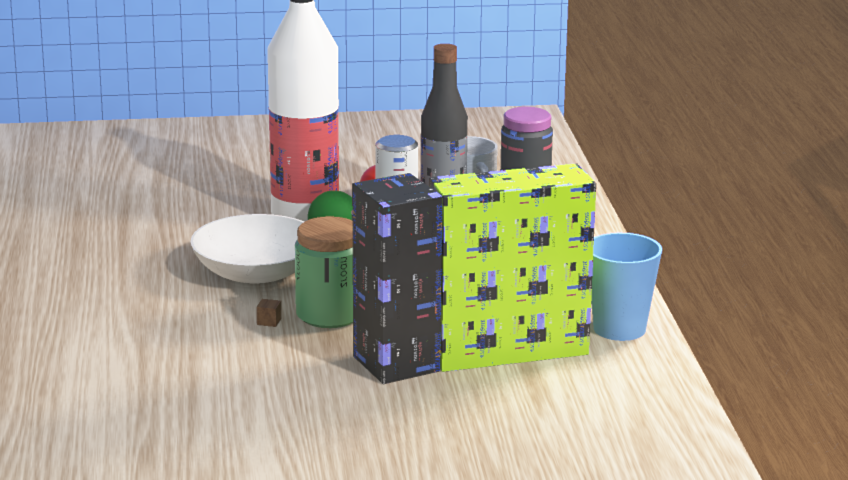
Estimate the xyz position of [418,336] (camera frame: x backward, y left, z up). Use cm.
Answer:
(-221.5, 0.6, -10.5)

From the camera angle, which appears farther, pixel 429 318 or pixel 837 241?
pixel 837 241

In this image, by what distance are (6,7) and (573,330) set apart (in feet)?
3.53

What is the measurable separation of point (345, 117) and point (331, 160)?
0.42 m

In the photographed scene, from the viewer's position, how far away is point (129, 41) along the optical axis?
293.8 cm

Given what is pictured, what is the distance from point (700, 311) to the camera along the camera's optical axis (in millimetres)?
3825

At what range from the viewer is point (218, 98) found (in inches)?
117.66

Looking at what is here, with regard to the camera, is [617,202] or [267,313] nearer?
[267,313]

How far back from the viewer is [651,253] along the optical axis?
7.644 ft

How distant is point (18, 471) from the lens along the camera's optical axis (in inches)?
80.23

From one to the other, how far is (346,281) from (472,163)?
15.49 inches

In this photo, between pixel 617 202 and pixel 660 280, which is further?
pixel 617 202

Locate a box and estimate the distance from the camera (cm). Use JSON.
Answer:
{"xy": [515, 265], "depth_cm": 221.7}

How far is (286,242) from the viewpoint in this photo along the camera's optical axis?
2.53 meters

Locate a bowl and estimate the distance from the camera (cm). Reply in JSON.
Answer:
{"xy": [248, 247], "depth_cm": 253.1}

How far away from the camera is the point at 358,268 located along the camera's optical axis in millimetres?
2220

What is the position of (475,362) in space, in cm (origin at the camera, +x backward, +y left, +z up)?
(-225.1, -5.7, -13.5)

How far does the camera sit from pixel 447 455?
6.807 feet

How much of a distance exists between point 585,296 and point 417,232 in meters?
0.22
